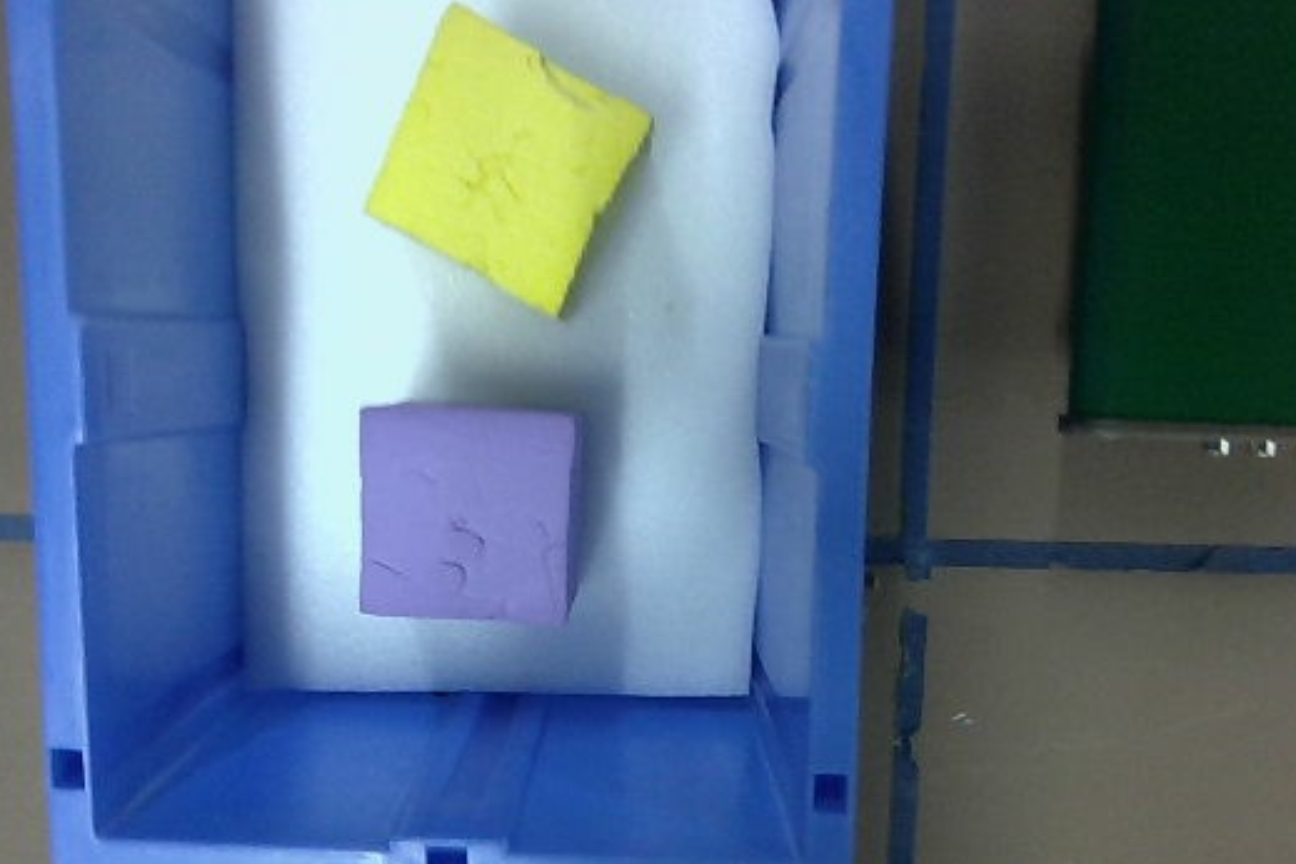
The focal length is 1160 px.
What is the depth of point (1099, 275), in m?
0.334
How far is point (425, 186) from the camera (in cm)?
31.3
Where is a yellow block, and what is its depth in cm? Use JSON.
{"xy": [505, 156], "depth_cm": 31.2}
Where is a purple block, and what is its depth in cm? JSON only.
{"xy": [470, 510], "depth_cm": 32.3}
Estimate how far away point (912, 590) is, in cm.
41.7
